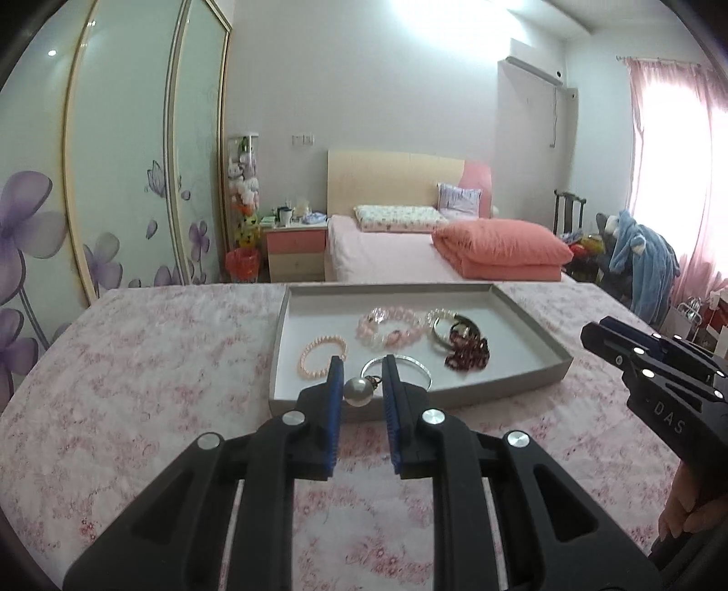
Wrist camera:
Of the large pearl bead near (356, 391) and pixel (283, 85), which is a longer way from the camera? Pixel (283, 85)
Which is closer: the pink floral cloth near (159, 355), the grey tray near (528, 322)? The pink floral cloth
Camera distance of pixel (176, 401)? 8.7 inches
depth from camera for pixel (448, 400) 9.0 inches
